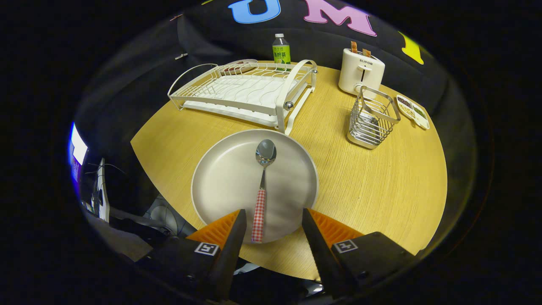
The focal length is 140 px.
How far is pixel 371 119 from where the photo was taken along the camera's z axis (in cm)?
24.0

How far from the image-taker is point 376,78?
0.230 meters

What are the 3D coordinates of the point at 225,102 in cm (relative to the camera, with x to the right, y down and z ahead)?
(-9.7, -12.4, 24.0)

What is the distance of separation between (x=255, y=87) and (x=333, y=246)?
1.480 ft

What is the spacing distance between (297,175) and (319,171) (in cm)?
4.0

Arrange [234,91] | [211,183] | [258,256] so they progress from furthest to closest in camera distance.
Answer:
[234,91] → [211,183] → [258,256]

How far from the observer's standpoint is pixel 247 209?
18.8 cm

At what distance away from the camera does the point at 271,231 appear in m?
0.160

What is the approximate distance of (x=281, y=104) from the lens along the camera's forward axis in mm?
182

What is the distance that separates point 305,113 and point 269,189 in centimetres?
20.8

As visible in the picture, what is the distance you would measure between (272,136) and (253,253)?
0.717 feet

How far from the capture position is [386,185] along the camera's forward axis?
178 mm

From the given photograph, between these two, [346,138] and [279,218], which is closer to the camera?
[279,218]

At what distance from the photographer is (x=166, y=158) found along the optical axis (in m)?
0.275

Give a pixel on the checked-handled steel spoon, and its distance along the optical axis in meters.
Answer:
(261, 192), 0.187 meters

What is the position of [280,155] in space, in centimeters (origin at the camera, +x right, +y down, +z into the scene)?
(0.9, -0.4, 22.6)

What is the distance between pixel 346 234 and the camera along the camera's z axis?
0.262 feet

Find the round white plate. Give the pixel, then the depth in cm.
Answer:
[220,182], 21.7 cm
